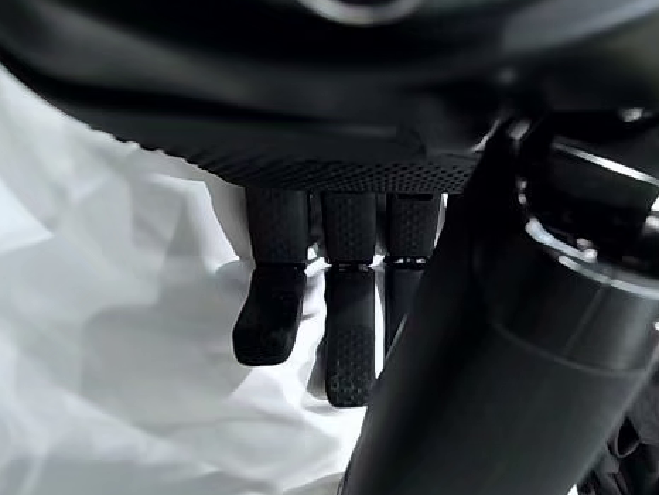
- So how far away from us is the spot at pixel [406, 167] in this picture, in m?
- 0.085 m
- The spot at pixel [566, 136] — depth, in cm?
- 5.5 cm
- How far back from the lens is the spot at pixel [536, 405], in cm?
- 5.4 cm
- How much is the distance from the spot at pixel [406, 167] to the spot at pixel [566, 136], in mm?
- 35 mm
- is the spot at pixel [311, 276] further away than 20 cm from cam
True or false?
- False
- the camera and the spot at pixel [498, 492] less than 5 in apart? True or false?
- True
